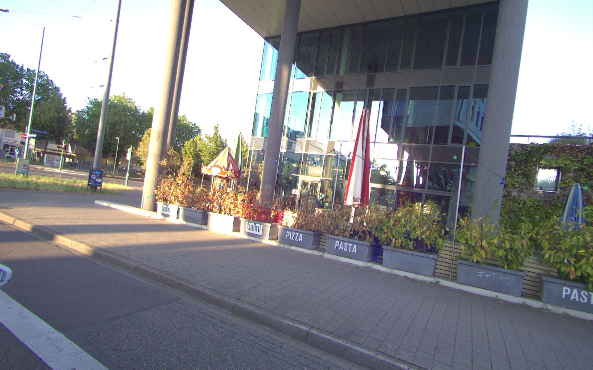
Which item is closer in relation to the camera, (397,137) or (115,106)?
(397,137)

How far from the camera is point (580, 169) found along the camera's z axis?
50.1ft

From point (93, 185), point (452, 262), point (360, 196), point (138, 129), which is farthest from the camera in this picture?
point (138, 129)

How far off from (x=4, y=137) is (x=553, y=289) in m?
99.4

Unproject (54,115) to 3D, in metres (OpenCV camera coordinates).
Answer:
(-37.98, -11.63, 47.52)

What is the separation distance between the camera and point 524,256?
514 cm

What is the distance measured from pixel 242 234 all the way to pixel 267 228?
832 mm

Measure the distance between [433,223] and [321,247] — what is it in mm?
2716

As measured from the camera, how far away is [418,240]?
21.0ft

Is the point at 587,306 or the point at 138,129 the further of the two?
the point at 138,129

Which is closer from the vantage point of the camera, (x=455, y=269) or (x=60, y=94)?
(x=455, y=269)

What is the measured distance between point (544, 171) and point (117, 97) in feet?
259

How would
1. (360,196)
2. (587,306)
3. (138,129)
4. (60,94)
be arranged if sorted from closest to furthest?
1. (587,306)
2. (360,196)
3. (60,94)
4. (138,129)

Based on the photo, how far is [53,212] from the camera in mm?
8575

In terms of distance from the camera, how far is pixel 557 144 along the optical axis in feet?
51.7

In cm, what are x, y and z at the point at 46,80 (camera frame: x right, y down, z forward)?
(-4521, -1943, 5472)

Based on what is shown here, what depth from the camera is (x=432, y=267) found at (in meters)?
5.81

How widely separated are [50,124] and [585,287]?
64003 millimetres

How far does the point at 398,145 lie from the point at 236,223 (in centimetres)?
971

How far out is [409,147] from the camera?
14561 millimetres

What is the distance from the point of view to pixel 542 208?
15.8 m

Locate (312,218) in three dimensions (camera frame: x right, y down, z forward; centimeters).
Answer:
(36, 59, 737)

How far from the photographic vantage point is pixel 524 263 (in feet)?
18.1
